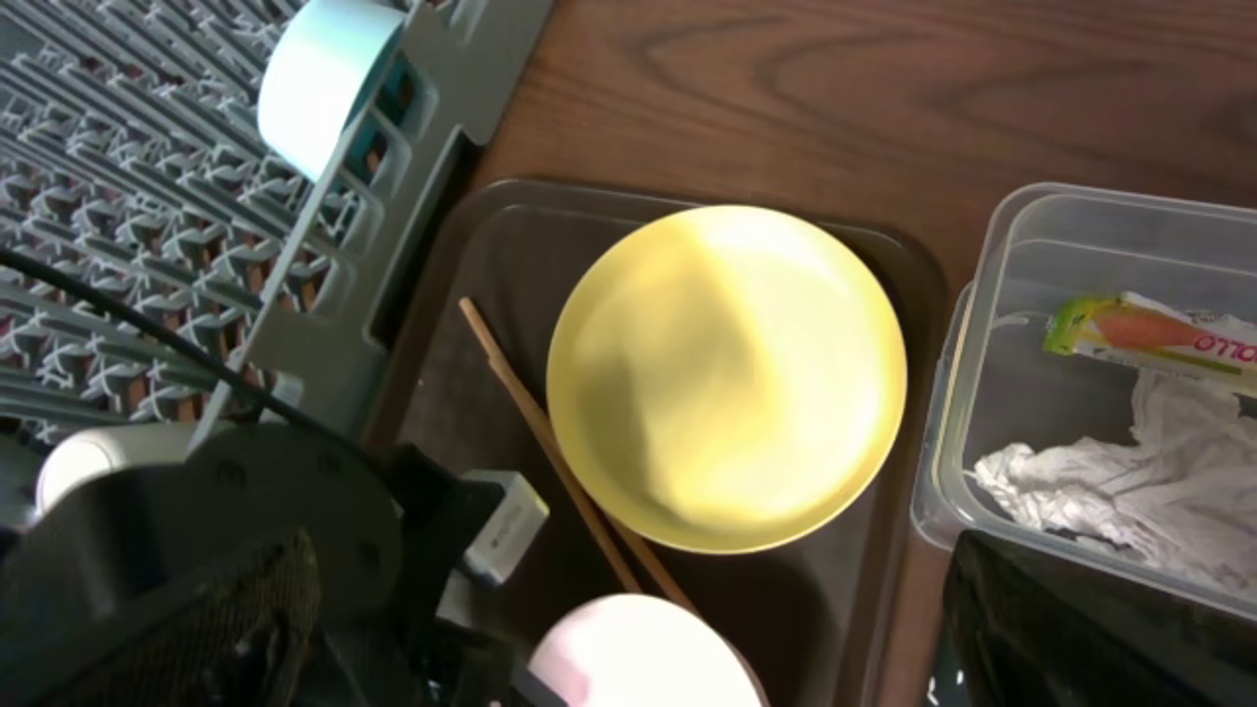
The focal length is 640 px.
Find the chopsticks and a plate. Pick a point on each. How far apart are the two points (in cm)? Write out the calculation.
Chopsticks: at (560, 472), depth ≈ 35.5 cm
Plate: at (727, 374), depth ≈ 34.9 cm
Difference across the image ≈ 10.7 cm
Depth difference = 35.5 - 34.9 = 0.6 cm
Straight-line distance = sqrt(difference across the image^2 + depth difference^2) = sqrt(10.7^2 + 0.6^2) = 10.7 cm
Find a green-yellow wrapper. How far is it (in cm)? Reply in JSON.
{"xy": [1159, 340], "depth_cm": 27.5}
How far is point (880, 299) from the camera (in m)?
0.33
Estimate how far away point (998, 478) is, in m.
0.28
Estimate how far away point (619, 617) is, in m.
0.27
